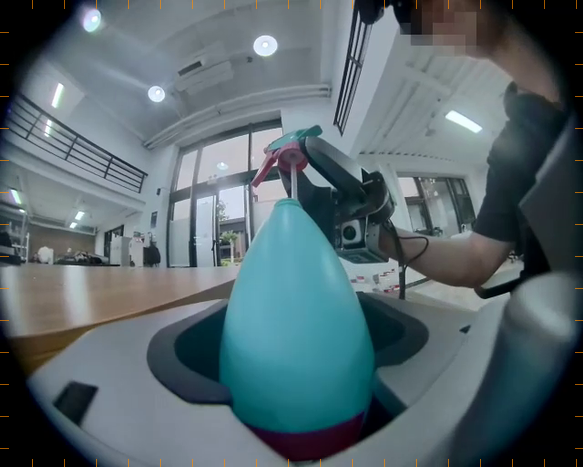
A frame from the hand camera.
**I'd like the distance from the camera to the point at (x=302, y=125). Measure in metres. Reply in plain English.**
The range from the camera to the point at (x=302, y=125) is 2.48 m.

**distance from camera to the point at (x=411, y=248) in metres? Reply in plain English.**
Along the camera's viewing axis, the point at (x=411, y=248) is 0.17 m out.

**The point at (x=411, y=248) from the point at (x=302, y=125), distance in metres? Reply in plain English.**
From the point at (x=411, y=248) to the point at (x=302, y=125) it is 3.23 m.

